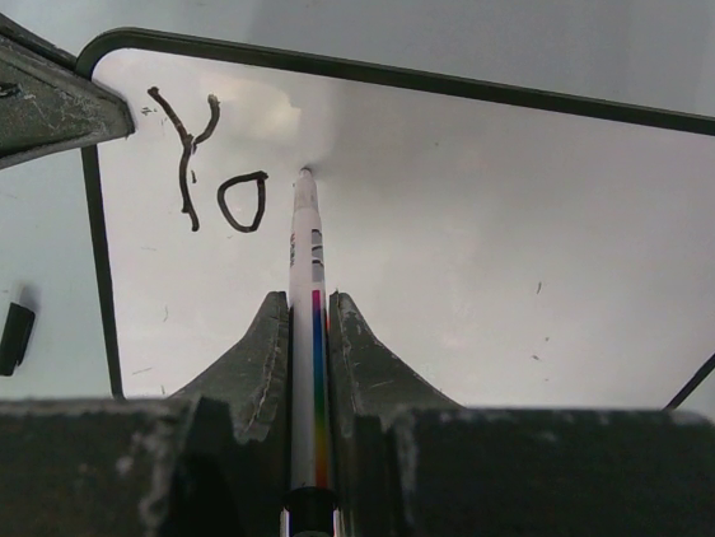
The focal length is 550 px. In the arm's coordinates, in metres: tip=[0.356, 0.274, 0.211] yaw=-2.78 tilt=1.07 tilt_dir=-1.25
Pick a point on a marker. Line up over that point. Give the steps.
Marker: pixel (305, 252)
Going straight down, the gripper lands at: (312, 304)
Offset right in the picture ≈ -0.001 m
Offset up in the picture ≈ 0.017 m
Picture right, in the arm's axes = (cos(yaw), sin(yaw)) = (cos(-2.78), sin(-2.78)) = (-0.935, -0.354)
Picture up, in the arm's axes = (-sin(yaw), cos(yaw)) = (0.354, -0.935)
Move = offset right × picture right + offset up × picture up = -0.001 × (-0.935, -0.354) + 0.017 × (0.354, -0.935) = (0.007, -0.016) m
Goal = tip + move = (0.356, 0.274) + (0.007, -0.016) = (0.363, 0.258) m
Length of the move = √(0.007² + (-0.016)²) = 0.017 m
Lined up to begin with (within 0.02 m)? 0.017 < 0.02, so yes
